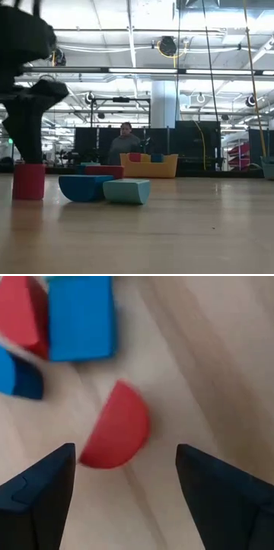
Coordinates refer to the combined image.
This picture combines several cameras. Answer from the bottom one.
**Question:** What translation, sideways and vertical only, points the jaws at the red half-round block at pixel (116, 428)? Give it in millimetres.
**Answer:** 5 mm to the left; 14 mm up

